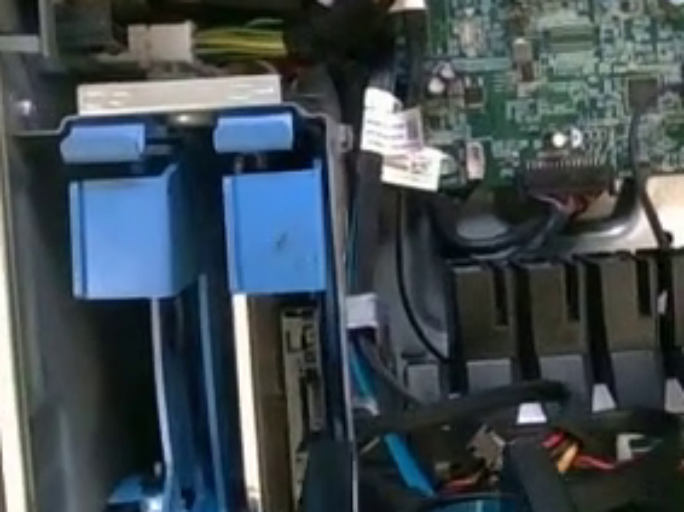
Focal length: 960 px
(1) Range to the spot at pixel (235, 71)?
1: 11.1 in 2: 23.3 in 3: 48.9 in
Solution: 1
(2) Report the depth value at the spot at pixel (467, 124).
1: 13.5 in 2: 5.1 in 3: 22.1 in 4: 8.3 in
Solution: 1
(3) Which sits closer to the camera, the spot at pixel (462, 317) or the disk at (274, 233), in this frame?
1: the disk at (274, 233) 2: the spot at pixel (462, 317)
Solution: 1
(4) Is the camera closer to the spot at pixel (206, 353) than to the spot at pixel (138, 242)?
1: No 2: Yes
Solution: 1
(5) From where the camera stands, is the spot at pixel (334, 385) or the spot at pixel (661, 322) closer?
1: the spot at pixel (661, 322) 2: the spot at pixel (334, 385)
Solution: 2
